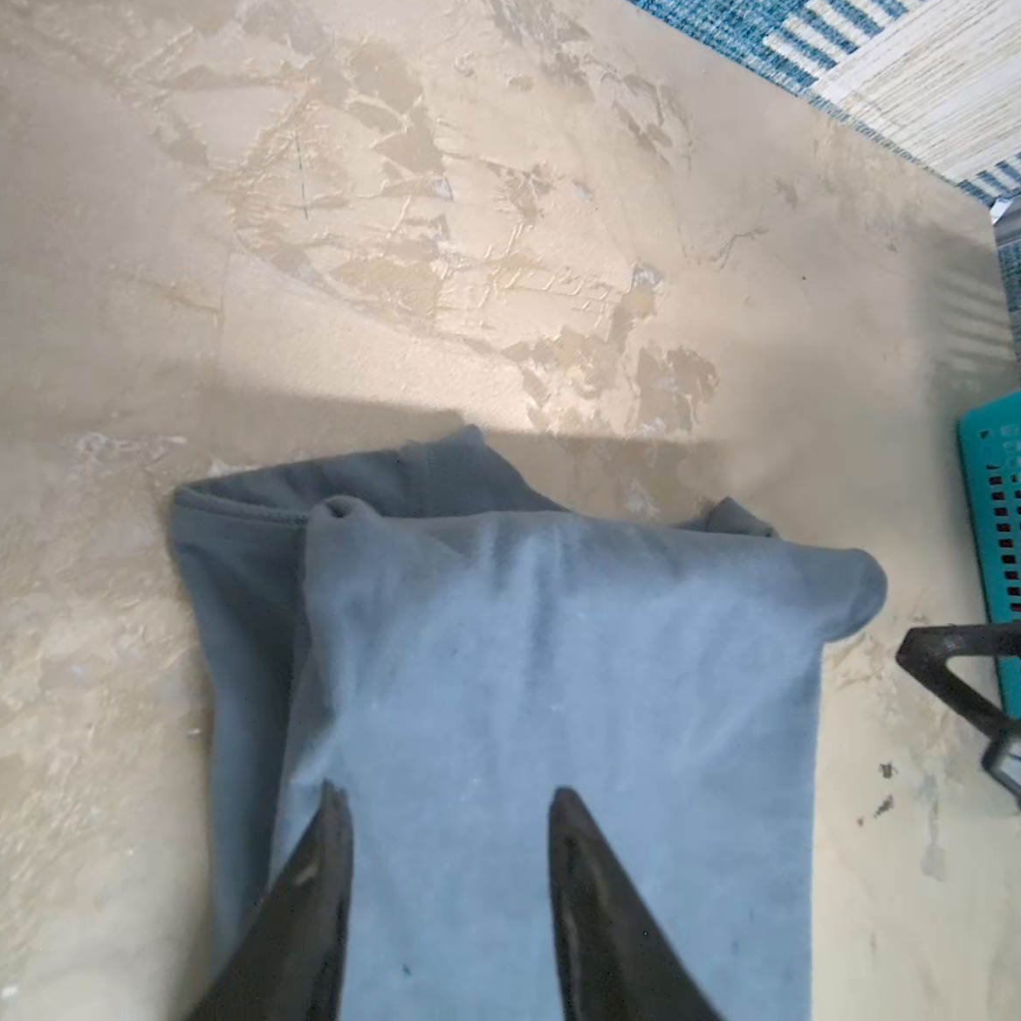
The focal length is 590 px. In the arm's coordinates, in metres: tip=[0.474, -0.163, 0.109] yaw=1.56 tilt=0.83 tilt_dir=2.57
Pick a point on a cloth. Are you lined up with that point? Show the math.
Cloth: pixel (462, 647)
Spot straight below the gripper: (337, 757)
Offset right in the picture ≈ 0.033 m
Offset up in the picture ≈ 0.022 m
Picture right, in the arm's axes = (cos(yaw), sin(yaw)) = (cos(1.56), sin(1.56)) = (0.011, 1.000)
Picture up, in the arm's axes = (-sin(yaw), cos(yaw)) = (-1.000, 0.011)
Move = offset right × picture right + offset up × picture up = 0.033 × (0.011, 1.000) + 0.022 × (-1.000, 0.011) = (-0.022, 0.033) m
New position = tip + move = (0.474, -0.163) + (-0.022, 0.033) = (0.452, -0.130) m
Length of the move = √((-0.022)² + 0.033²) = 0.040 m
Lined up (within 0.02 m)? 0.040 ≥ 0.02, so no
